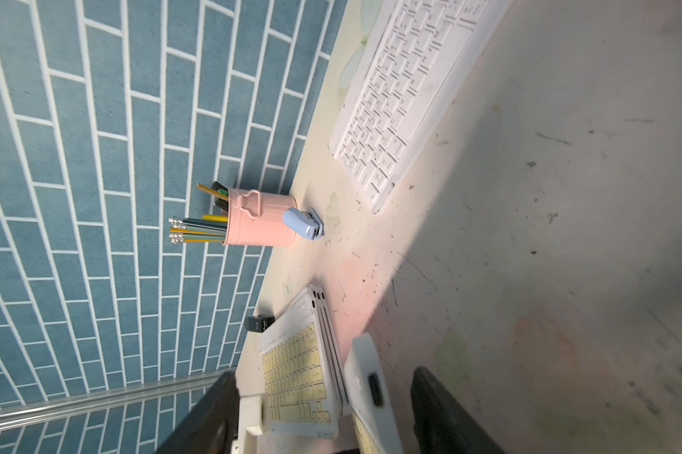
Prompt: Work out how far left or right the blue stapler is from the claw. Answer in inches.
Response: Left: 0.8 in.

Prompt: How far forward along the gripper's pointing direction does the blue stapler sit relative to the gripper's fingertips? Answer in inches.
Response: Approximately 10.5 in.

